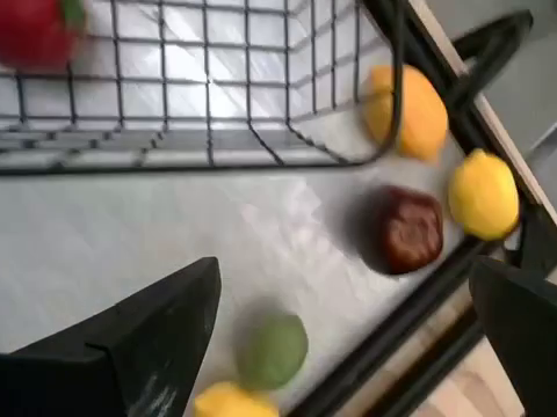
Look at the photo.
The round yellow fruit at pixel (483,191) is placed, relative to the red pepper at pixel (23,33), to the right in this shot.
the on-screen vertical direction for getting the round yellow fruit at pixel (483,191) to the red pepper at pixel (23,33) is up
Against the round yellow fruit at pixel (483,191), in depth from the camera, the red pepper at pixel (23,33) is closer.
